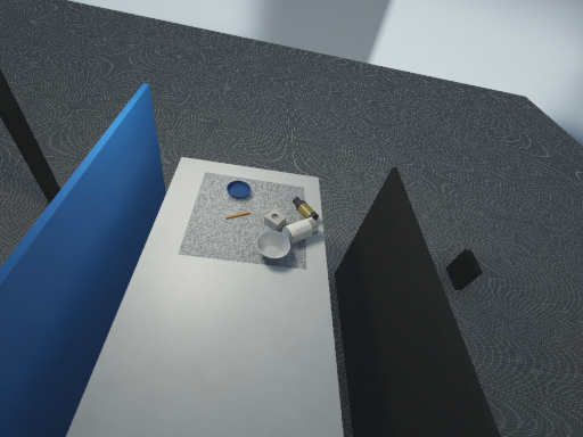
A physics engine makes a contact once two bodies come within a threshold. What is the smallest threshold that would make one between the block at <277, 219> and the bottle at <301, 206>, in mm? 78
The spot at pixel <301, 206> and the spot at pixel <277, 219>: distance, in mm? 114
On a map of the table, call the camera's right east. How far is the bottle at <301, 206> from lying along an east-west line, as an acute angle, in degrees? 53
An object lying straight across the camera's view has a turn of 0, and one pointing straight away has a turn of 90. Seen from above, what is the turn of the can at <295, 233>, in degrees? 32
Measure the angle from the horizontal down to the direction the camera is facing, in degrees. 46
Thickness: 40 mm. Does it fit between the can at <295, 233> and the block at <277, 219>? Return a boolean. false
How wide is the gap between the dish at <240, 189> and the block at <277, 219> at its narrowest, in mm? 126
